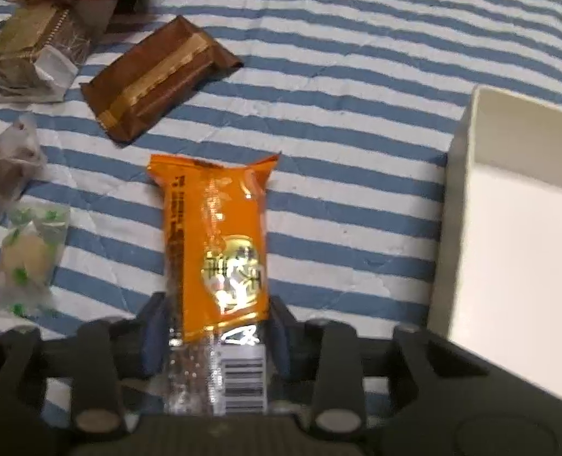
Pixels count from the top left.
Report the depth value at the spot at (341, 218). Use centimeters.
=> Maybe 18.8 centimeters.
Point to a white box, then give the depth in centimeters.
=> (460, 178), 15.6 centimeters
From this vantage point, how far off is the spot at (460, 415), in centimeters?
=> Roughly 5.9 centimeters.
